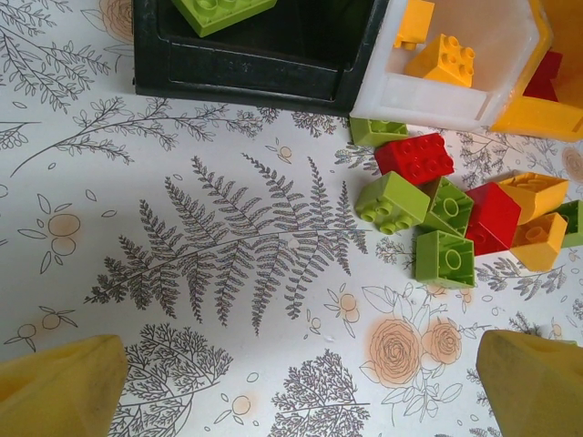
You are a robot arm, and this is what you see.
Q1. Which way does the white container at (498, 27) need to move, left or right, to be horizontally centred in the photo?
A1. left

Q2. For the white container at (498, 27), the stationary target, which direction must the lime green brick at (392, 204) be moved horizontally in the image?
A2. right

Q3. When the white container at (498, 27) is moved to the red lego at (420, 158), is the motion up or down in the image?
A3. down

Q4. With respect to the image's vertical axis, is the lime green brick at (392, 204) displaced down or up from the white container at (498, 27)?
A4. down

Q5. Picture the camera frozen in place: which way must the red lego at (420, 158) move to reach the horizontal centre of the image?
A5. left

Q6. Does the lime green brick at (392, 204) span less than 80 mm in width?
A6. yes

